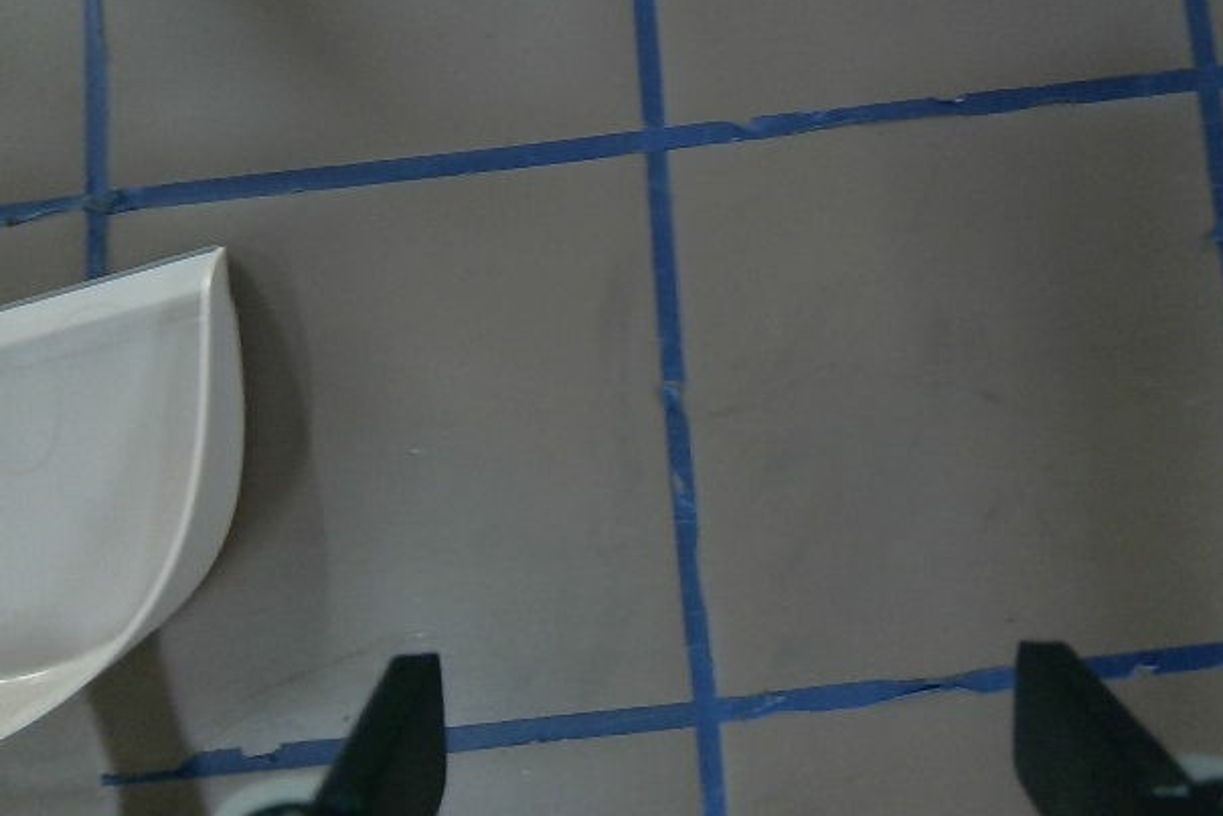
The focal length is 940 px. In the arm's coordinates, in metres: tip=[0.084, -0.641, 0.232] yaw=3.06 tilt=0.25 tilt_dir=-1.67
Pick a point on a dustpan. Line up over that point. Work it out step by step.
Dustpan: pixel (118, 365)
Spot straight below the gripper: (686, 557)
Gap right in the image ≈ -0.235 m
Gap up in the image ≈ 0.083 m
Image right, in the arm's axes = (cos(yaw), sin(yaw)) = (cos(3.06), sin(3.06)) = (-0.997, 0.082)
Image up, in the arm's axes = (-sin(yaw), cos(yaw)) = (-0.082, -0.997)
Move = gap right × image right + gap up × image up = -0.235 × (-0.997, 0.082) + 0.083 × (-0.082, -0.997) = (0.227, -0.102) m
Goal = tip + move = (0.084, -0.641) + (0.227, -0.102) = (0.311, -0.743) m
Distance to move = √(0.227² + (-0.102)²) = 0.249 m
Already lined up (within 0.02 m)? 0.249 ≥ 0.02, so no
